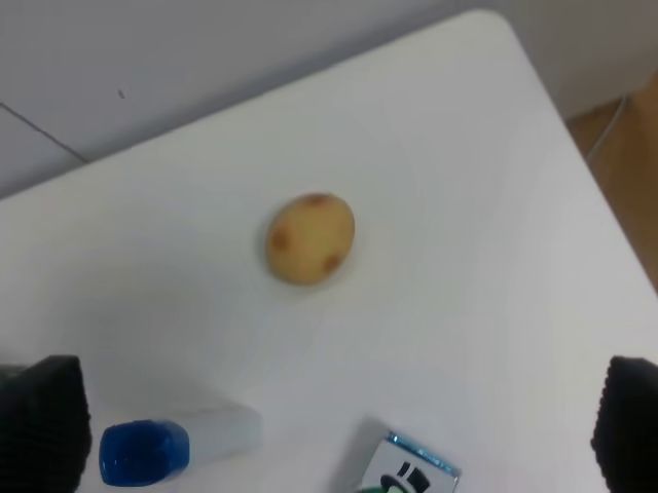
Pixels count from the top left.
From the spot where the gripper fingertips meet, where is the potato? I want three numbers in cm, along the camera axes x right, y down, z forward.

(-1.6, -4.1, 32.7)

